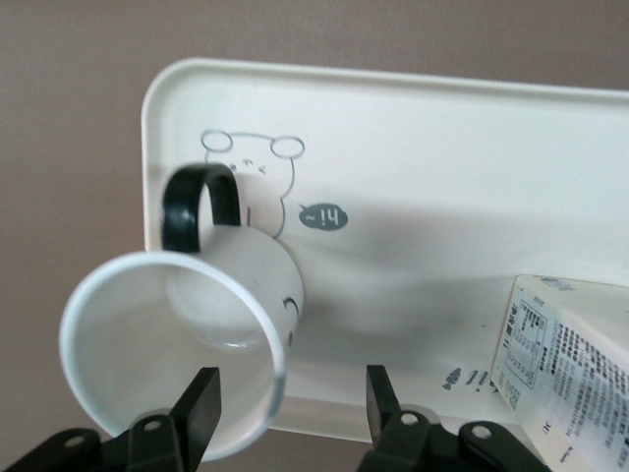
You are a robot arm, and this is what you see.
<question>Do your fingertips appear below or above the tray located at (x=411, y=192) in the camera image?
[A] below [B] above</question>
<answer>A</answer>
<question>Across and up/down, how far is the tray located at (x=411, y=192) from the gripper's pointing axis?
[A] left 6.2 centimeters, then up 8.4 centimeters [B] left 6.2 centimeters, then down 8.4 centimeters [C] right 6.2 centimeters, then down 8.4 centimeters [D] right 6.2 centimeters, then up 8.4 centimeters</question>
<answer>D</answer>
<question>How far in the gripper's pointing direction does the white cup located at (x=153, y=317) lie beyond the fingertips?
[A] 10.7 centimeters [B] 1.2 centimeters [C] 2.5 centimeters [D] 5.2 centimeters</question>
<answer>D</answer>
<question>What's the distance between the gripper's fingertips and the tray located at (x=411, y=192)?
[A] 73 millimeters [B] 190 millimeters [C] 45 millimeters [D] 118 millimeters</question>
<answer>D</answer>
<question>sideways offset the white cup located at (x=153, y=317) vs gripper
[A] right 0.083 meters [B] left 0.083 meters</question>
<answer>B</answer>
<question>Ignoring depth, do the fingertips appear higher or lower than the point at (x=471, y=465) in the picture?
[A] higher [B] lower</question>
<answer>A</answer>
